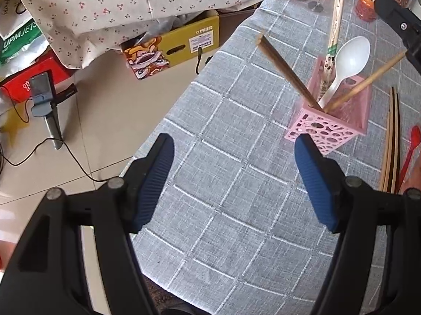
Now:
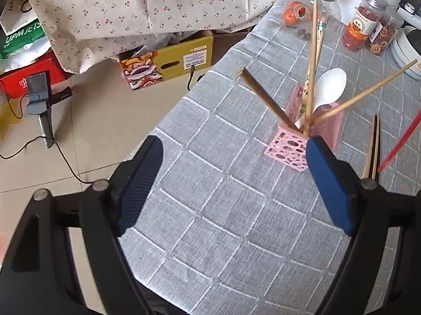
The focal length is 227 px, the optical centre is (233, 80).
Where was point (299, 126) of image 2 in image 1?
[323, 105]
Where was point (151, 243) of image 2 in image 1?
[168, 245]
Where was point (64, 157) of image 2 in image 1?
[74, 157]
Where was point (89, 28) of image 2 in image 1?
[87, 20]
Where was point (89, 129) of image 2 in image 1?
[97, 124]
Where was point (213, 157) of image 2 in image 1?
[229, 146]
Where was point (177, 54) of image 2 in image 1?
[182, 37]
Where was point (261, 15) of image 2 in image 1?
out of view
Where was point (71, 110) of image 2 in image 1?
[77, 108]
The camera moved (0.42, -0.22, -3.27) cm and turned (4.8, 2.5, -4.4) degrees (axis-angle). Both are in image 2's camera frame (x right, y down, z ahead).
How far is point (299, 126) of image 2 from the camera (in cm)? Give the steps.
Match in image 1: (323, 105)
Lens distortion: too large to triangulate
Depth by eye ≈ 28.8 cm
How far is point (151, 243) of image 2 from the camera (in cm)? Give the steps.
Match in image 1: (168, 245)
Lens distortion: too large to triangulate
Depth by eye ≈ 22.6 cm
